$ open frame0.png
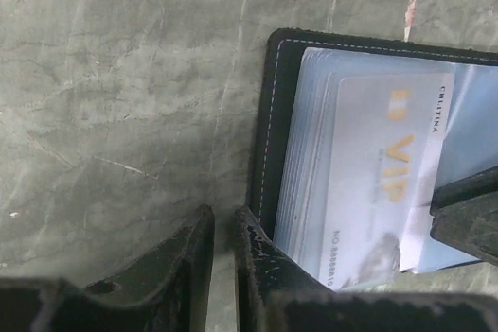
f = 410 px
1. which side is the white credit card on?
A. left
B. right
B
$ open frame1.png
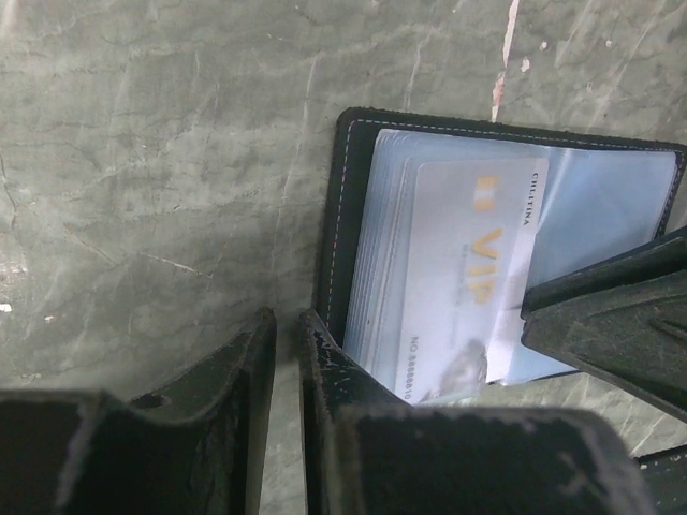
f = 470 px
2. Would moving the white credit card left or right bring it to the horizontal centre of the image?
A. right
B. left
B
